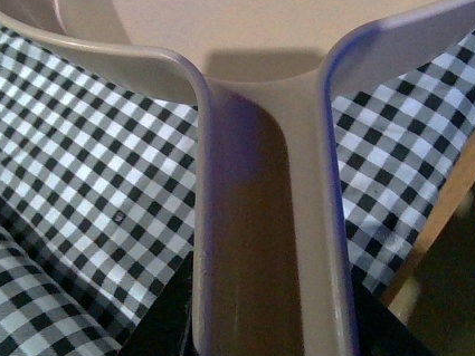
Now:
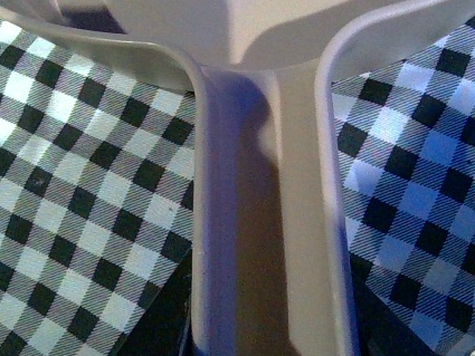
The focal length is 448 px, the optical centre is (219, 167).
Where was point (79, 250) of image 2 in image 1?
[163, 209]
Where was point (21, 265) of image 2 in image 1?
[131, 213]
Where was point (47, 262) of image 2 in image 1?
[145, 213]
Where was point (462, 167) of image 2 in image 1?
[370, 194]
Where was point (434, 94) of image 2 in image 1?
[361, 153]
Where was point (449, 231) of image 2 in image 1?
[359, 227]
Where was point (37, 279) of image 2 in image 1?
[138, 221]
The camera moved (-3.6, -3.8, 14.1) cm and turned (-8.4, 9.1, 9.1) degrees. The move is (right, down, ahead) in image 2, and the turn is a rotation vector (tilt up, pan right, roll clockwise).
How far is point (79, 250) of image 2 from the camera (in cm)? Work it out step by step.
Same point in image 1: (163, 209)
Lens distortion: small
Corrected for the turn = (163, 209) rotated by (8.4, -9.1, -9.1) degrees = (92, 158)
Shift in y = 158 − 250 = -92 px
Pixels from centre = 158 − 167 = -9 px
Depth = (focal length × move down − pixels from centre × move ahead) / shift = (448 × (-3.8) − (-9) × 14.1) / (-92) = (-1702.4 − (-126.9)) / (-92) = -1575.5 / (-92) = 17.1 cm
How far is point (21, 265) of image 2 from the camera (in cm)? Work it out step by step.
Same point in image 1: (131, 213)
Lens distortion: small
Corrected for the turn = (131, 213) rotated by (8.4, -9.1, -9.1) degrees = (59, 167)
Shift in y = 167 − 265 = -98 px
Pixels from centre = 167 − 167 = 0 px
Depth = (focal length × move down − pixels from centre × move ahead) / shift = (448 × (-3.8) − 0 × 14.1) / (-98) = (-1702.4 − 0) / (-98) = -1702.4 / (-98) = 17.4 cm
